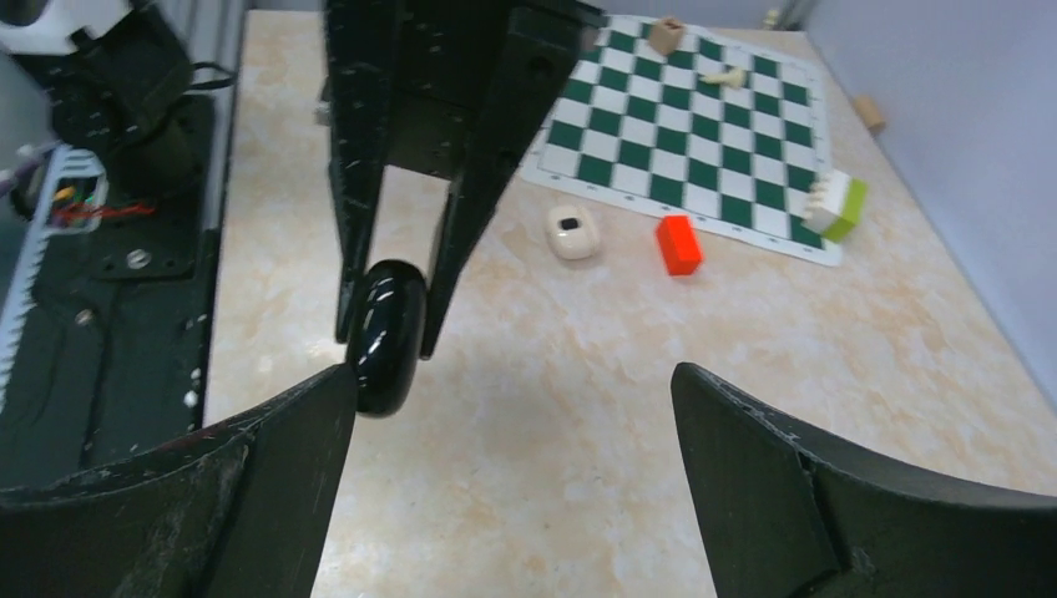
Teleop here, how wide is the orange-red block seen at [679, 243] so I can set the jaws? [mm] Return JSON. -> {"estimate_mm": 35}
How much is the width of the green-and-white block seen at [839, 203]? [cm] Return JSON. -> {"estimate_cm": 5.3}
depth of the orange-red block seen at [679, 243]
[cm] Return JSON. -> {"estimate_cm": 47.8}
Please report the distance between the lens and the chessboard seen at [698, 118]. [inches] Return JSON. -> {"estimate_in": 23.8}
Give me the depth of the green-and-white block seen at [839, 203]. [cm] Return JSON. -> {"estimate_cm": 52.6}
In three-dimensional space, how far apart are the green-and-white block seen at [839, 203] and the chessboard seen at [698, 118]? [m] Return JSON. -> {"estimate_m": 0.176}
